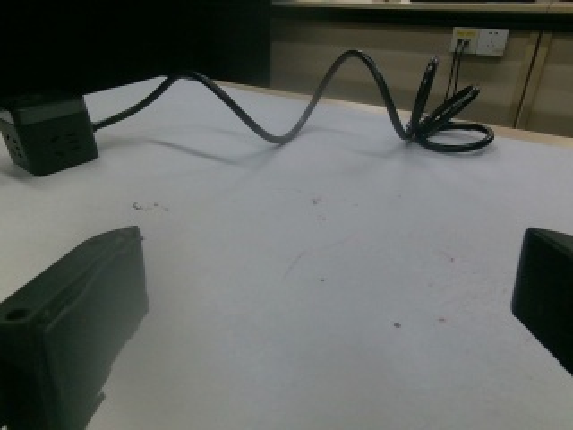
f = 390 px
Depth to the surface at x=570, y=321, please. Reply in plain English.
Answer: 0.069 m or so.
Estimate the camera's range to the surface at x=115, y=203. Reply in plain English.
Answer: It's roughly 0.289 m from the lens.
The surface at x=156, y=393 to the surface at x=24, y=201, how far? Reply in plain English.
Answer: Just about 0.217 m.
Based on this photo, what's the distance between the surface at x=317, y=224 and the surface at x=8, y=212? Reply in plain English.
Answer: Roughly 0.221 m.
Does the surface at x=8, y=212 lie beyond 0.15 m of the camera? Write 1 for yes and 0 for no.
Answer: 1
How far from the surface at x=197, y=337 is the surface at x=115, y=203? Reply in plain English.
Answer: About 0.154 m.
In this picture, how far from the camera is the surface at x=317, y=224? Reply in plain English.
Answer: 0.257 m.
